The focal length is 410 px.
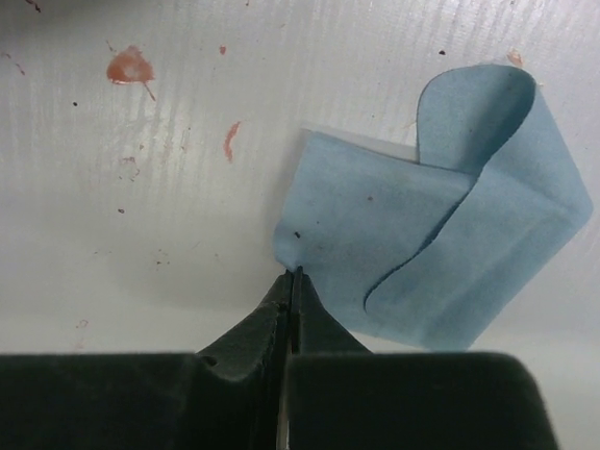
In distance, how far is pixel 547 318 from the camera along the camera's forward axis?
0.512 feet

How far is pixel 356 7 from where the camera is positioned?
11.1 centimetres

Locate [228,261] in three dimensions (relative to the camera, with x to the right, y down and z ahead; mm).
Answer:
(-26, 13, 148)

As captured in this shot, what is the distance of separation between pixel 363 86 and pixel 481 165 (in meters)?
0.04

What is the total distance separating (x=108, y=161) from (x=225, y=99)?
1.71 inches

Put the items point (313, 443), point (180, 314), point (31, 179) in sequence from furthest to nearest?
point (180, 314)
point (31, 179)
point (313, 443)

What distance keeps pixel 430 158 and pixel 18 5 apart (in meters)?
0.12

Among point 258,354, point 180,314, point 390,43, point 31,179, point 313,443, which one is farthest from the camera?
point 180,314

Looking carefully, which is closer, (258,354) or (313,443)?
(313,443)

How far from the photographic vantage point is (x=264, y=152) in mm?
129

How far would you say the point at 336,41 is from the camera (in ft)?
0.38

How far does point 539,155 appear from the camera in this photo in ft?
0.40

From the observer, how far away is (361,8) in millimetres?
111

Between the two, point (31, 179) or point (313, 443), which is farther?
point (31, 179)

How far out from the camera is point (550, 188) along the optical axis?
125mm

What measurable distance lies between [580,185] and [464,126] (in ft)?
0.15

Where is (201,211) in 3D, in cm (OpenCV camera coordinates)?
(-3.3, -0.4, 13.9)

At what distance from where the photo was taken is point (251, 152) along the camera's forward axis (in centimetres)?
13.0

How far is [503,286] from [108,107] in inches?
5.77

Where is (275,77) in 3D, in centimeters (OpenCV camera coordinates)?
(-0.7, -4.3, 11.9)

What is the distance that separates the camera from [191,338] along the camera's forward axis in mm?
163

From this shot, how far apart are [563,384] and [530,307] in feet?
0.16

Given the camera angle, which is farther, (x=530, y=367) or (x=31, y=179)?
(x=530, y=367)
